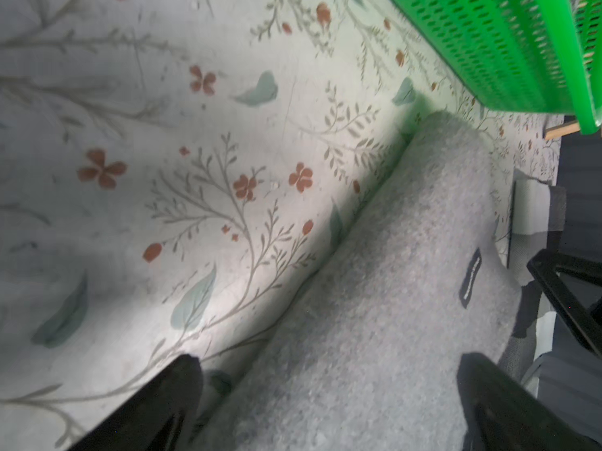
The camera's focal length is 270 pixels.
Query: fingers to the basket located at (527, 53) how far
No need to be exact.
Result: ~24 centimeters
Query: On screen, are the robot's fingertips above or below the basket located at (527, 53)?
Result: below
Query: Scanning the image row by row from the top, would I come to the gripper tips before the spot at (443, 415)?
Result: yes
